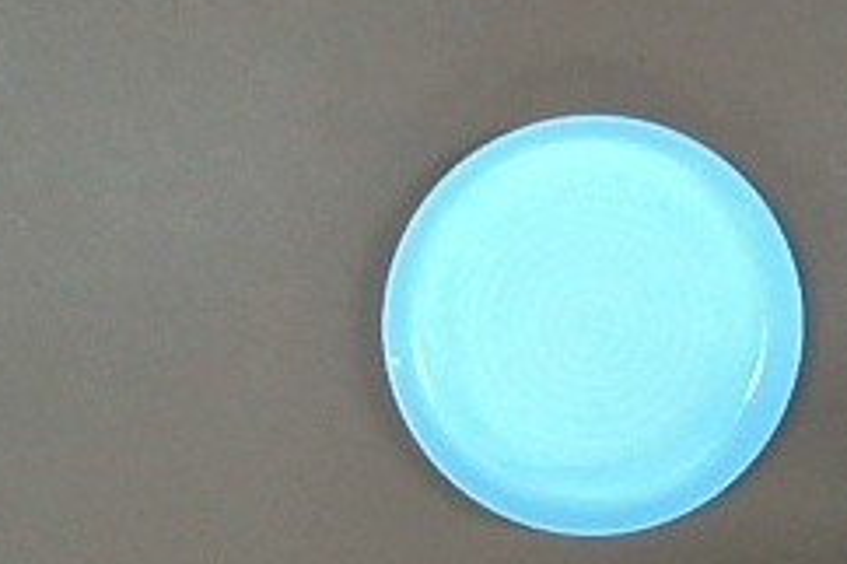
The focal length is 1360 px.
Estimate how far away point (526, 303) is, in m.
0.61
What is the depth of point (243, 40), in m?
0.60
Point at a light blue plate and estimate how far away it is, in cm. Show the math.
Pixel: (589, 292)
Edges: (383, 325), (803, 325)
Size in pixels = 803 - 383 = 420 px
Actual size: about 18.8 cm
Depth = focal length * actual size / size in pixels = 1360 * 18.8 / 420 = 60.9 cm
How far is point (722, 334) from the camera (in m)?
0.62
